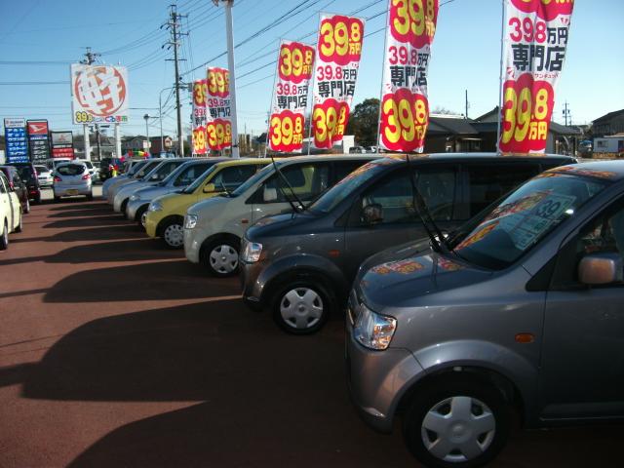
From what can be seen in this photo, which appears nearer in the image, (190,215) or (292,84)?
(190,215)

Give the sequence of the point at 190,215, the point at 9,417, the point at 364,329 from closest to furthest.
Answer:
the point at 364,329
the point at 9,417
the point at 190,215

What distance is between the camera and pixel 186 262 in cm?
1011

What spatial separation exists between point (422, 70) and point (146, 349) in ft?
25.9

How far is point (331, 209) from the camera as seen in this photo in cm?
592

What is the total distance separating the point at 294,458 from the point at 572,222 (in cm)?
222

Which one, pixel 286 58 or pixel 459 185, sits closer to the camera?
pixel 459 185

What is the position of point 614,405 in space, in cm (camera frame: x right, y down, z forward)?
(177, 100, 327)

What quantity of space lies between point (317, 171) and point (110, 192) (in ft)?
46.7

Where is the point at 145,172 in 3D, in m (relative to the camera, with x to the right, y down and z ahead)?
(-5.92, -2.21, 19.89)

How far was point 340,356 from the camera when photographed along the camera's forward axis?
5.31m

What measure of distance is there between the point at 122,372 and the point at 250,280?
61.7 inches

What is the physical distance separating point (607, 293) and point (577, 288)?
0.17m

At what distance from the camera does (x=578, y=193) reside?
350 centimetres

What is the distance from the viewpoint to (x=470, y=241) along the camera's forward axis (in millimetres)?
3891

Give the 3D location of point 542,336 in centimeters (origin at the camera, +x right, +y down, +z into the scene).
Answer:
(131, 58, 316)

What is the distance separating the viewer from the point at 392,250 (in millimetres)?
4535

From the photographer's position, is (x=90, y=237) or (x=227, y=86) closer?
(x=90, y=237)

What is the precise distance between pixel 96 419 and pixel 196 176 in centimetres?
951

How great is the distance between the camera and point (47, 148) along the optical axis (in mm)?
44844

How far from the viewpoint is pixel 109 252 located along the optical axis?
11.7 metres

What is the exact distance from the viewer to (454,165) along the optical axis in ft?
19.9

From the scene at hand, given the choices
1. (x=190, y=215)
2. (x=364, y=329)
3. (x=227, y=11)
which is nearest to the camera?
(x=364, y=329)
